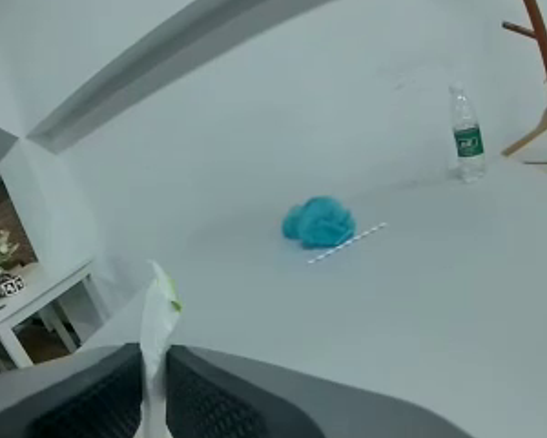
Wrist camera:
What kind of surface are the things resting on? A plain, pale whitish surface
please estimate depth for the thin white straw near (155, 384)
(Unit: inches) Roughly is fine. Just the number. 4
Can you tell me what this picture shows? A black gripper holds something thin and white with a bit of green, in front of a pale surface with a blue mesh puff, a striped straw and a clear plastic bottle with a green label.
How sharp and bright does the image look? It is evenly lit but rather soft and slightly blurry, with a cool tint.
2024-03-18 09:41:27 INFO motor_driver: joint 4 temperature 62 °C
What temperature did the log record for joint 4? 62 °C
